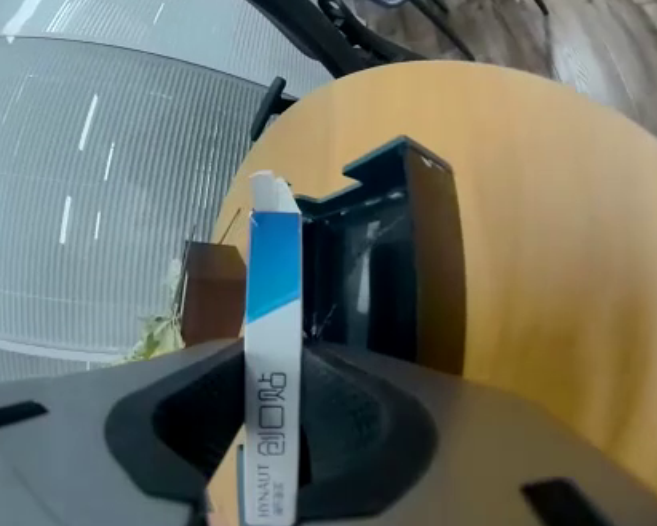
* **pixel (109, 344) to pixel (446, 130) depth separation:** 43.0 centimeters
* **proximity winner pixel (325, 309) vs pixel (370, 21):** pixel (325, 309)
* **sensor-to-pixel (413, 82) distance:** 13.7 centimeters
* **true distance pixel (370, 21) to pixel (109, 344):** 209.0 centimeters
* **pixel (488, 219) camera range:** 11.2 centimeters
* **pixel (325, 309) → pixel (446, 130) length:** 15.0 centimeters
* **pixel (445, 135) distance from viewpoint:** 12.6 centimeters
